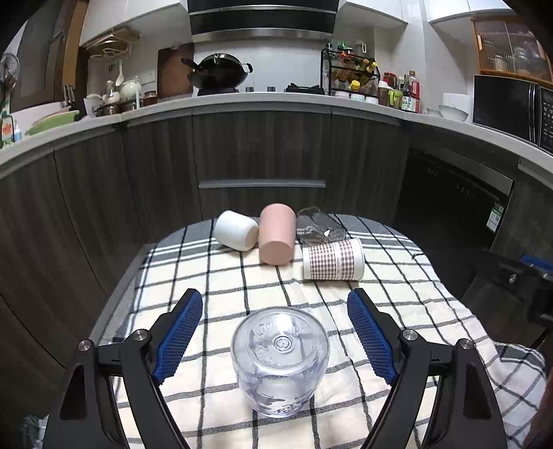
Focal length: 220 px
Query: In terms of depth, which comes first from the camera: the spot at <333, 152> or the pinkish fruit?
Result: This image doesn't seem to have a pinkish fruit in it.
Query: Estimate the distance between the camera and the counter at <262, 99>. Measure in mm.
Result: 779 mm
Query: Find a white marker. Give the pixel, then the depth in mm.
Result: I don't see the white marker anywhere in the frame.
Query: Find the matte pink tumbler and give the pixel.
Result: <275, 238>
